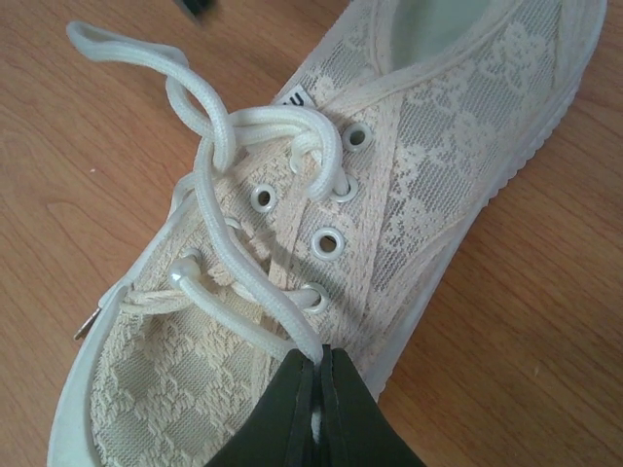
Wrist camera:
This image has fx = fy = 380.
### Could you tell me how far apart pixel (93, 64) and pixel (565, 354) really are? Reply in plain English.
The vector from pixel (93, 64) to pixel (565, 354) has a length of 26.6 cm.

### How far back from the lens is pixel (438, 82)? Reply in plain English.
The z-distance from the camera to pixel (438, 82) is 9.9 cm.

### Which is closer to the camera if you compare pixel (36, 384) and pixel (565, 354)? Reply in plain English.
Comparing pixel (36, 384) and pixel (565, 354), the smaller distance from the camera belongs to pixel (565, 354).

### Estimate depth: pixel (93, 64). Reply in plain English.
The depth of pixel (93, 64) is 21.4 cm.

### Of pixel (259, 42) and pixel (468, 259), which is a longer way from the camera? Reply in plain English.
For pixel (259, 42) versus pixel (468, 259), the deeper object is pixel (259, 42).

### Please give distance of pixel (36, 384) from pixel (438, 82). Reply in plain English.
Taking depth into account, pixel (36, 384) and pixel (438, 82) are 20.7 cm apart.

